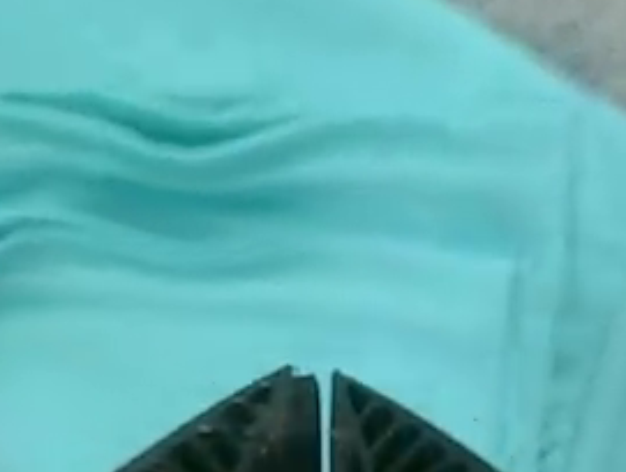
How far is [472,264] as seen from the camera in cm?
20.3

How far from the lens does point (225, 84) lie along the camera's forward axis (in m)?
0.196

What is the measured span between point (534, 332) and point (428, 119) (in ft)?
0.156

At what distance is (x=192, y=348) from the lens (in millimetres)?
206

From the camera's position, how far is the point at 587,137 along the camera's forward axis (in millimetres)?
199

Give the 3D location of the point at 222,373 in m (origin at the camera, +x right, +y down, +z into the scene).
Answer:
(-0.018, 0.027, 0.207)

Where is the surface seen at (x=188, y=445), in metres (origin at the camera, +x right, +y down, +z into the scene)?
(-0.014, 0.023, 0.115)

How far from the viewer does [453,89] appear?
197 mm

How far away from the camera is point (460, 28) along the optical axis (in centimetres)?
19.5

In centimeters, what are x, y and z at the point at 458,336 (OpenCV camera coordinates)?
(2.9, 2.0, 20.6)

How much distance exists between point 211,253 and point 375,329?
3.5cm

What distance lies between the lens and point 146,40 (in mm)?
195

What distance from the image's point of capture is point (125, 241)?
203 mm

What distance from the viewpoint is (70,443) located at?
0.208 meters

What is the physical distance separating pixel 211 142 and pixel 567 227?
0.231 ft

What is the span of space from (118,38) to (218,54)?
0.018 metres
